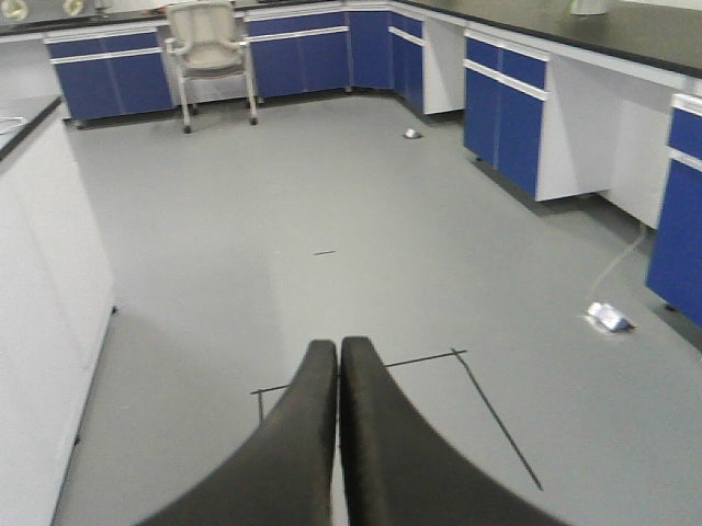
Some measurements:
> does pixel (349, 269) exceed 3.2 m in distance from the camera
no
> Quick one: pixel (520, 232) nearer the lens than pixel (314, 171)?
yes
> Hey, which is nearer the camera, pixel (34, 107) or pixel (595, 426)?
That's pixel (595, 426).
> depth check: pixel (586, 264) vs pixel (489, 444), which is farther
Pixel (586, 264) is deeper.
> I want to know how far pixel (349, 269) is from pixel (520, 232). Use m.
I'd say 0.73 m.
